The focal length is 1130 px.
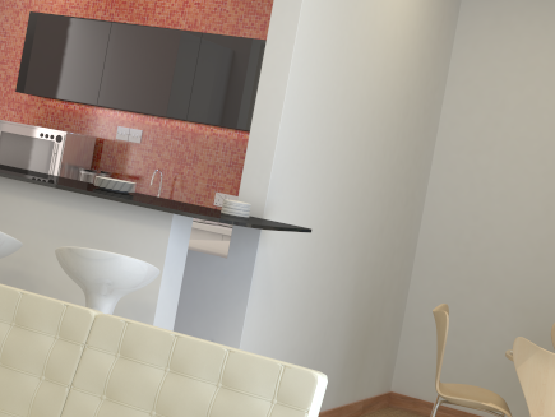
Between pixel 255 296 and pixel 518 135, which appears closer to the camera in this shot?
pixel 255 296

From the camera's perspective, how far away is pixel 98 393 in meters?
3.49

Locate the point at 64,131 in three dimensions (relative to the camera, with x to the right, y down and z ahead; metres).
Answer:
(-1.64, -0.59, 8.58)

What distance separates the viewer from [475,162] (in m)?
7.70

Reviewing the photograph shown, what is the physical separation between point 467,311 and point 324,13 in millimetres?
2723

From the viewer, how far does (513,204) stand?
24.9 ft

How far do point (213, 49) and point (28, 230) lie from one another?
10.3ft

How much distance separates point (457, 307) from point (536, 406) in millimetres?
2367

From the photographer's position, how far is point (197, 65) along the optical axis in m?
8.24

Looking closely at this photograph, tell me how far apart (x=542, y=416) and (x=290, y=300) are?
1.44m

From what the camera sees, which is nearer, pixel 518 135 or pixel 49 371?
pixel 49 371

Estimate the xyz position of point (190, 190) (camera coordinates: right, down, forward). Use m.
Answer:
(-0.67, -0.14, 8.62)

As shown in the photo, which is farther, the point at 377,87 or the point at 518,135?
the point at 518,135

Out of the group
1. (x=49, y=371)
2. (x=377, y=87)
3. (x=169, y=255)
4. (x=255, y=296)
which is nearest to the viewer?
(x=49, y=371)

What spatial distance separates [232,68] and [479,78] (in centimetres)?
173

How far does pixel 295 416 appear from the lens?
10.6ft

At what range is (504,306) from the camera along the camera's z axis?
7.59 metres

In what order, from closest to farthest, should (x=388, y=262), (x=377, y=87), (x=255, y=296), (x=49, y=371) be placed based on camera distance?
(x=49, y=371) → (x=255, y=296) → (x=377, y=87) → (x=388, y=262)

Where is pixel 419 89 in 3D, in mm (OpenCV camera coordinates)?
(910, -768, 7330)

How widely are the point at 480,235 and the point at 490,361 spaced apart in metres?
0.83

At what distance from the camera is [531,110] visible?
756 cm

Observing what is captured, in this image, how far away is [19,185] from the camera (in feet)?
17.9

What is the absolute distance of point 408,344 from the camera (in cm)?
785
